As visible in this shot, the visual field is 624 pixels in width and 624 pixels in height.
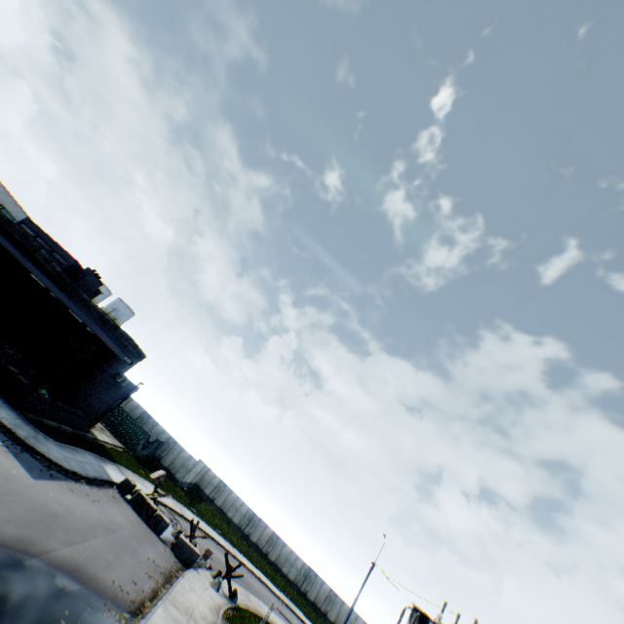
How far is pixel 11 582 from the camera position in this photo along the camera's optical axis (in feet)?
27.4

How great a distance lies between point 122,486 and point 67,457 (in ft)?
15.6

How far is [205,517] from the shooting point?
119 feet

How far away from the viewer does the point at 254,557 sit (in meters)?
39.2

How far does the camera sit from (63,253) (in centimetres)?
2656

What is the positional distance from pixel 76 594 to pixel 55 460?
8.81 meters

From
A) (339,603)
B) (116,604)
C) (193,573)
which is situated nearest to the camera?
(116,604)

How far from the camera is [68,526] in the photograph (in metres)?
12.7

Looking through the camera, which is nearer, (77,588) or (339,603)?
(77,588)

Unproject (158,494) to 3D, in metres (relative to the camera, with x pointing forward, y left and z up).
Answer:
(23.17, 11.40, -13.58)

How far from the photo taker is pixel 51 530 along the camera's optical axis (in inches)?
456

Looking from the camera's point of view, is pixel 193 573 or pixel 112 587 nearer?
pixel 112 587

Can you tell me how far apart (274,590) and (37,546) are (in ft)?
104

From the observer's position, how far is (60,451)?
17922 millimetres

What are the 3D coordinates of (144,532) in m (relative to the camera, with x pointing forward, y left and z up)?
(18.55, 9.94, -13.13)

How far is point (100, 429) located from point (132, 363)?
9.86 metres

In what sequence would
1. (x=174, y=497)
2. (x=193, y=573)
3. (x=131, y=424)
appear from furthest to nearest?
1. (x=131, y=424)
2. (x=174, y=497)
3. (x=193, y=573)

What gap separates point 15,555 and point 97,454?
16327mm

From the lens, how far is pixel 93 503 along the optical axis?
16.3m

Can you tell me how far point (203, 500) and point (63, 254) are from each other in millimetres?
36099

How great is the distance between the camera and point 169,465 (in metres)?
38.4

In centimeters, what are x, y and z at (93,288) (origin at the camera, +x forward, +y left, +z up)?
(2852, 2001, 218)

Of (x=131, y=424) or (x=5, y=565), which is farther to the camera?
(x=131, y=424)
